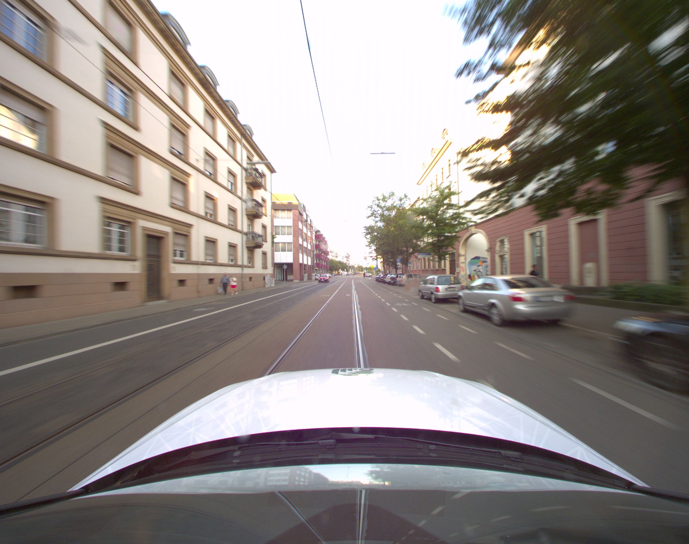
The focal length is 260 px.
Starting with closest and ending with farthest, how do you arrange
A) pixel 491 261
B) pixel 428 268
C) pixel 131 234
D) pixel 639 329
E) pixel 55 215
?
pixel 639 329 → pixel 55 215 → pixel 131 234 → pixel 491 261 → pixel 428 268

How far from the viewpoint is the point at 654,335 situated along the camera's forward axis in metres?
3.43

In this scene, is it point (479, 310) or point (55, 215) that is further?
point (55, 215)

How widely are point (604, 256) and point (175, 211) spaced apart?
2181 cm

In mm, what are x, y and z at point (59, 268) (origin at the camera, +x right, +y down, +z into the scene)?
(-10335, -53, 9192)

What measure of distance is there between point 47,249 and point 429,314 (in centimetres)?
1372

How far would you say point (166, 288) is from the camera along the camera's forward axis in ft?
47.6

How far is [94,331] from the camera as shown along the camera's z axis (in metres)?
7.64

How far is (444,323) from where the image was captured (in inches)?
307

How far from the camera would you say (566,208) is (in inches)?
321

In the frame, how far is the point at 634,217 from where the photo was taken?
29.3m

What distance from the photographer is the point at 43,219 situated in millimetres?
8948

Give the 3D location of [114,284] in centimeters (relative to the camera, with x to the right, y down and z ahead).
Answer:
(-1054, 64, 1159)

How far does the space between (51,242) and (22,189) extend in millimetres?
1787

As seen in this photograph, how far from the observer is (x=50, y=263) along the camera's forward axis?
8912 millimetres

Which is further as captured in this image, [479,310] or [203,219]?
[203,219]

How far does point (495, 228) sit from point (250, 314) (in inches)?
709

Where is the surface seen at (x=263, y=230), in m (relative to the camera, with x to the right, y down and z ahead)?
(-10.38, -4.82, 31.21)

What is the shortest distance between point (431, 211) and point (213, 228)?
52.2ft

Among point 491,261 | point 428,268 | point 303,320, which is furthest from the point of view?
point 428,268

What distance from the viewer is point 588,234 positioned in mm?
11854

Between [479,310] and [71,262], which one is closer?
[479,310]

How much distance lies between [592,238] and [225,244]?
76.6ft
